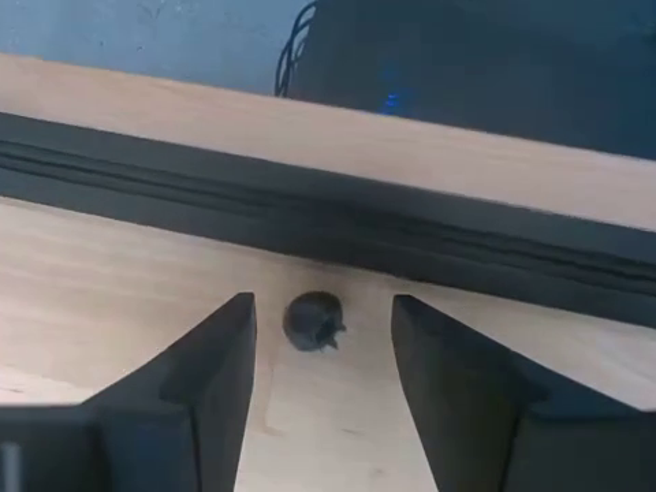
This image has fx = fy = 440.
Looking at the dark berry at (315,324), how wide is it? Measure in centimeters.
About 1.5 cm
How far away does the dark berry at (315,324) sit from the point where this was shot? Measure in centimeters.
About 10.9 cm
